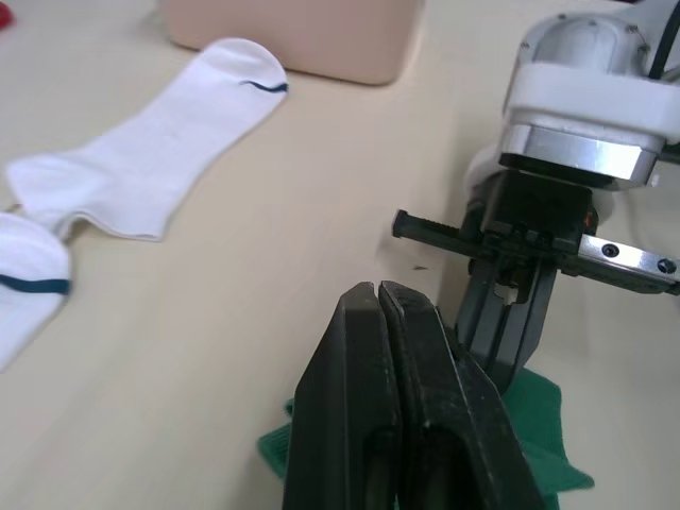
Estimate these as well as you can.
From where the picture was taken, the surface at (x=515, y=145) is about 13 centimeters away.
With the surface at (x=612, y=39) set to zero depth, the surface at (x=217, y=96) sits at 14 centimeters.
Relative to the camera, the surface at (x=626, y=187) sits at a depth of 13 centimeters.
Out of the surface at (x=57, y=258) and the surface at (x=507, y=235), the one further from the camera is the surface at (x=57, y=258).
